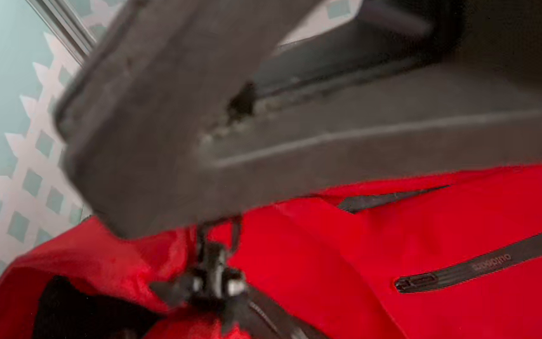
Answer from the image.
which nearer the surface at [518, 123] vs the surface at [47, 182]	The surface at [518, 123].
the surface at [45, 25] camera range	57.9 cm.
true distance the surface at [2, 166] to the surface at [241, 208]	53.2 cm.
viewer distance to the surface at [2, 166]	47.3 cm.
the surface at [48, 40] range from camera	58.4 cm.
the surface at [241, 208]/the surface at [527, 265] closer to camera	The surface at [241, 208].
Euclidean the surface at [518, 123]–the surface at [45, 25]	66.7 cm.
